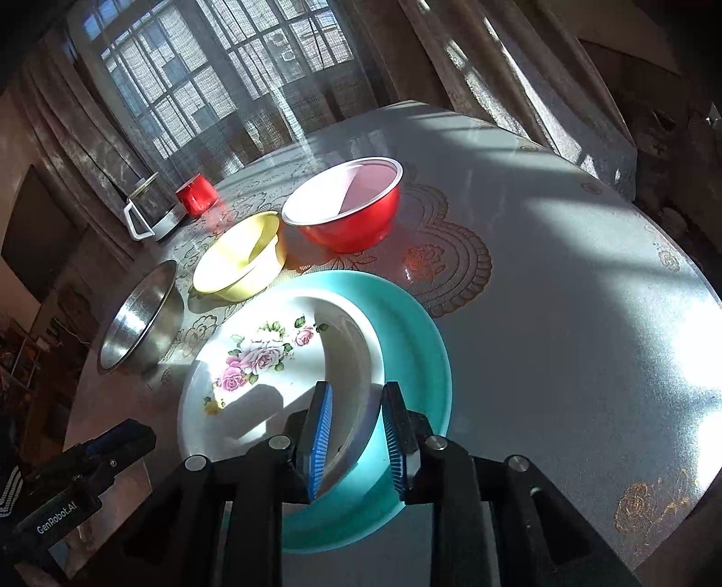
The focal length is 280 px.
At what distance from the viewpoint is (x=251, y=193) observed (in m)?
0.494

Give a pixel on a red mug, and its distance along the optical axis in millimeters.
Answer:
(196, 194), 526 millimeters

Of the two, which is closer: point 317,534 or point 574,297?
point 317,534

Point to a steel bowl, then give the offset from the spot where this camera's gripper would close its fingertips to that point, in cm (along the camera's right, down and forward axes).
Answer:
(140, 316), offset (-31.4, -3.5, 18.7)

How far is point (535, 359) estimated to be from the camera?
0.136 meters

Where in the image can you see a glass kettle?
(149, 212)

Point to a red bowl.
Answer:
(348,208)

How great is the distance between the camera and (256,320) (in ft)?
0.676

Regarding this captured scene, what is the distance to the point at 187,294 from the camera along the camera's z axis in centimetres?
33.7

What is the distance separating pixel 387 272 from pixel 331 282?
0.150 feet

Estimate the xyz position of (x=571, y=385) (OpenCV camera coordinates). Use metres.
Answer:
(0.122, 0.039, 0.117)

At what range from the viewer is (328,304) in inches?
7.06

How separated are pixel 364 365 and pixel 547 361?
0.354 feet

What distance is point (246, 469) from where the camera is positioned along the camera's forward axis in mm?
67

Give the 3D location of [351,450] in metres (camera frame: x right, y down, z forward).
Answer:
(-0.002, 0.062, 0.116)

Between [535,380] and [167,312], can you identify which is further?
[167,312]

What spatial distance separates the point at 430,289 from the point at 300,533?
179 mm

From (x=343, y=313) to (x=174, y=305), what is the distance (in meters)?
0.220

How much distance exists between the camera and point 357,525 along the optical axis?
10.8cm

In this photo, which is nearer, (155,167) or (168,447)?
(168,447)

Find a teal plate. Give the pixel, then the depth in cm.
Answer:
(420, 352), 16.2 cm

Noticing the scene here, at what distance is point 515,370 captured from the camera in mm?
138

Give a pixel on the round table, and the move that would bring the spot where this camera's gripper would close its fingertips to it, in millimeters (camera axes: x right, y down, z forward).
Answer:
(564,316), offset (134, -36, 12)
